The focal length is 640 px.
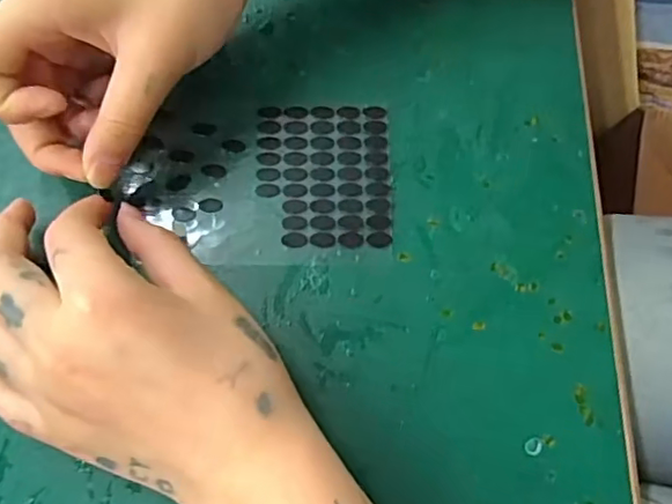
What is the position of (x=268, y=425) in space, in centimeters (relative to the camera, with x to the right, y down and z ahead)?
(-2.2, 5.8, 21.4)

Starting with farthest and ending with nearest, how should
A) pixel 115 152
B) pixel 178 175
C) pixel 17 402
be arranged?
pixel 178 175
pixel 115 152
pixel 17 402

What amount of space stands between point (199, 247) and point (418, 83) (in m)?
0.13

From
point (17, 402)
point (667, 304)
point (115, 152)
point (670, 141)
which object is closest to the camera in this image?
point (17, 402)

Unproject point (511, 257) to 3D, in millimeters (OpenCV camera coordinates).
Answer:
(77, 2, 283)

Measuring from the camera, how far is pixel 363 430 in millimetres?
257

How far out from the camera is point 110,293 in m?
0.21

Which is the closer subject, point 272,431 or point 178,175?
point 272,431

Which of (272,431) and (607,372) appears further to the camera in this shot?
(607,372)

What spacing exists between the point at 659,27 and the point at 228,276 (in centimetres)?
82.6

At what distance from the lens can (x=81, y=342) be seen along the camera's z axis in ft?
0.67

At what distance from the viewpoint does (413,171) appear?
295mm

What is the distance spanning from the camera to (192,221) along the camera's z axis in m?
0.29

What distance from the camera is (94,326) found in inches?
8.02

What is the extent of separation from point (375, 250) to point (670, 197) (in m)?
0.53

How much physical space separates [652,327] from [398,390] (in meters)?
0.17

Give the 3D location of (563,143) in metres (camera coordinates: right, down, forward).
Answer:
(0.105, -0.050, 0.301)

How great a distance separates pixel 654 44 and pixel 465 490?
2.630 ft

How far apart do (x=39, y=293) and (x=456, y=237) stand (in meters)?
0.17

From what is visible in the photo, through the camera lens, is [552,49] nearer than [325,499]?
No

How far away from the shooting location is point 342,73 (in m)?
0.31

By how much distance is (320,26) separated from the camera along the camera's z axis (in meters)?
0.32

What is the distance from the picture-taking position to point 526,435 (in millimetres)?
257
